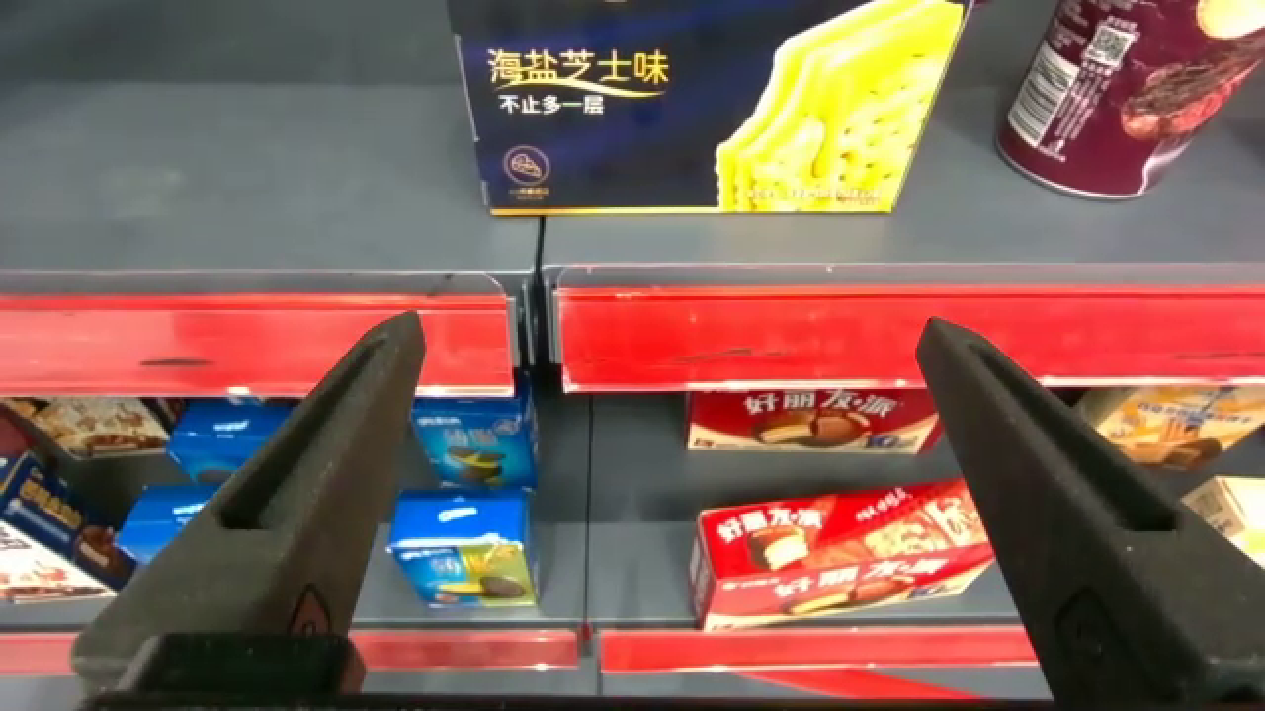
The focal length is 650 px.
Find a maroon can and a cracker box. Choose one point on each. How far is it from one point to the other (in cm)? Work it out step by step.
Maroon can: pixel (1143, 62), depth ≈ 22.4 cm
Cracker box: pixel (661, 105), depth ≈ 22.3 cm
Difference across the image ≈ 17.0 cm
Depth difference = 22.4 - 22.3 = 0.1 cm
Distance = sqrt(difference across the image^2 + depth difference^2) = sqrt(17.0^2 + 0.1^2) = 17.0 cm
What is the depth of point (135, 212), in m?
0.256
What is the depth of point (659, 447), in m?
0.613
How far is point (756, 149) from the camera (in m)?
0.235
